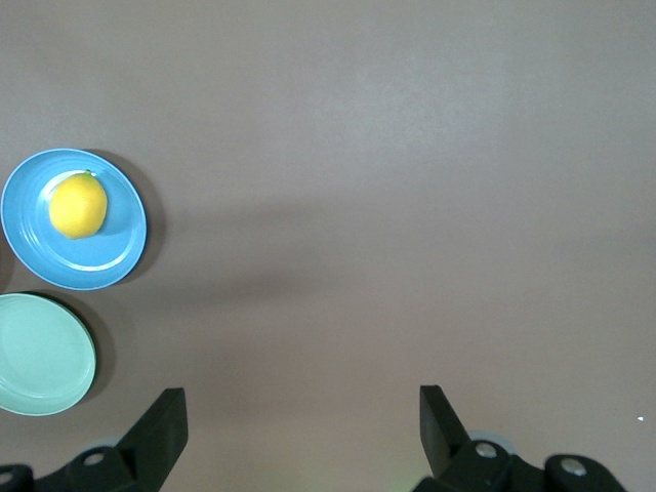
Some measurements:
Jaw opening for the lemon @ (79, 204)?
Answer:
0.08 m
